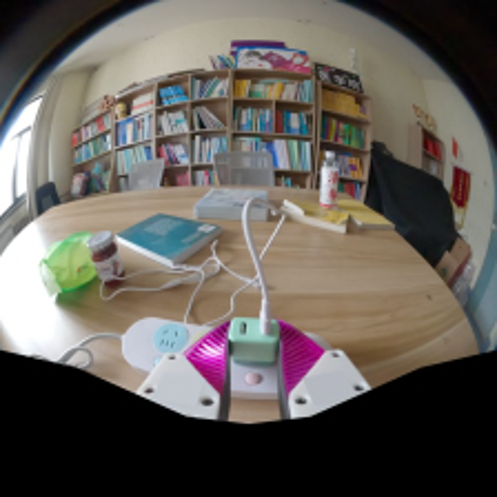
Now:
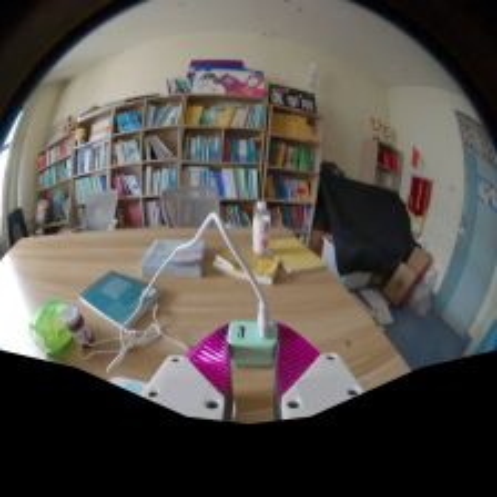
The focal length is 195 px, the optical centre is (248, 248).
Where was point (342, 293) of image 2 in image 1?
[412, 252]
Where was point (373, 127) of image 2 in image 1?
[416, 114]
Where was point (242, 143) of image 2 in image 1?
[294, 116]
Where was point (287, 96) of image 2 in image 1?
[333, 75]
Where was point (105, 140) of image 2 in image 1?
[149, 113]
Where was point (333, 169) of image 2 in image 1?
[383, 149]
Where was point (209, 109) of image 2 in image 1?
[257, 83]
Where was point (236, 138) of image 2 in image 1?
[287, 111]
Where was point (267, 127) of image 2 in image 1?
[317, 102]
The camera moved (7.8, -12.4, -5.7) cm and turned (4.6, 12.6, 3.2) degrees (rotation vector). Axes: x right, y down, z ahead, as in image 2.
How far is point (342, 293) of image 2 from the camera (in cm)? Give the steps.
In image 1: (412, 252)
Lens distortion: too large to triangulate
Depth ~ 56.4 cm
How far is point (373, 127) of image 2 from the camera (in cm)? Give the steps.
In image 1: (416, 114)
Lens distortion: too large to triangulate
Depth ~ 189.1 cm
